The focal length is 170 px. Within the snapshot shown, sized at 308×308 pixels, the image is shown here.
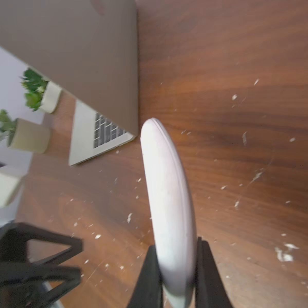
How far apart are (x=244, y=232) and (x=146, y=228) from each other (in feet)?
0.44

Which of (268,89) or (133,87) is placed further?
(133,87)

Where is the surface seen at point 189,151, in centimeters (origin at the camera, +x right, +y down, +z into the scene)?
(4.9, -0.4, 22.3)

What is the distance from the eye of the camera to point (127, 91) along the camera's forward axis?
0.931 ft

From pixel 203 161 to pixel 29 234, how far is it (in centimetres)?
22.3

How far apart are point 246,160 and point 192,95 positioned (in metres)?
0.11

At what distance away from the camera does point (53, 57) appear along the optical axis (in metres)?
0.18

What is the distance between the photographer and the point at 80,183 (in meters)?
0.40

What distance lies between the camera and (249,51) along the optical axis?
195mm

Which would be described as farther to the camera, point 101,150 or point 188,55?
point 101,150

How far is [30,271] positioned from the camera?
0.17m

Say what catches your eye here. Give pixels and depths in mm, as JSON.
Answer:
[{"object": "silver-white mouse", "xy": [172, 186], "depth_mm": 67}]

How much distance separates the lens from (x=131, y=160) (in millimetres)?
299

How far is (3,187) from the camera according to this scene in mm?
174

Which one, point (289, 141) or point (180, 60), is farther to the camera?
point (180, 60)

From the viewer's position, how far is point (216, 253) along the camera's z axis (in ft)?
0.58

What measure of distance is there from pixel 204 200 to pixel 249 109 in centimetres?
10.8

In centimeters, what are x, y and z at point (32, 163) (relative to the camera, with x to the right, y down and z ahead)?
(-41.8, 3.0, 64.9)
